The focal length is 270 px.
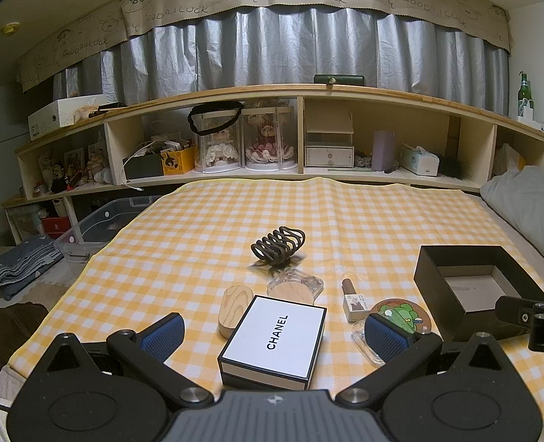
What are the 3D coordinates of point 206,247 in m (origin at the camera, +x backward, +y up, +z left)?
(-0.542, -0.053, 0.132)

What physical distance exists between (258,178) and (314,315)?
628mm

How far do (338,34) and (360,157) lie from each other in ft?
1.769

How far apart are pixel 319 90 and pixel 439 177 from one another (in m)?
0.539

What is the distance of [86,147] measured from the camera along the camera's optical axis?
1.124m

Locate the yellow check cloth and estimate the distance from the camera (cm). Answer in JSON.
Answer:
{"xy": [209, 218], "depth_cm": 64.7}

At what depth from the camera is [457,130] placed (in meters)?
0.931

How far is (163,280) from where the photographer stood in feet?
1.469

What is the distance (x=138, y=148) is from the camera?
3.392 feet

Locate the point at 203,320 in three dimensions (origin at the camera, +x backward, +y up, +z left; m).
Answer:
(-0.369, -0.141, 0.100)

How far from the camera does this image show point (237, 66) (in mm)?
986

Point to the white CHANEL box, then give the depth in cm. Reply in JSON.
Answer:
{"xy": [276, 340], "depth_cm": 27.4}

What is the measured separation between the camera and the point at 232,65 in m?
1.010

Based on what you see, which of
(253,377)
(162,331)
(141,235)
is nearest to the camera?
(162,331)

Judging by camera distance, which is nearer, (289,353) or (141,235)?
(289,353)

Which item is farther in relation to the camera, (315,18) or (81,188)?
(81,188)

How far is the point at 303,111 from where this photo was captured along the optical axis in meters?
0.776

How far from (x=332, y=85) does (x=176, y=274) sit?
0.660m

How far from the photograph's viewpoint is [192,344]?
1.065 ft
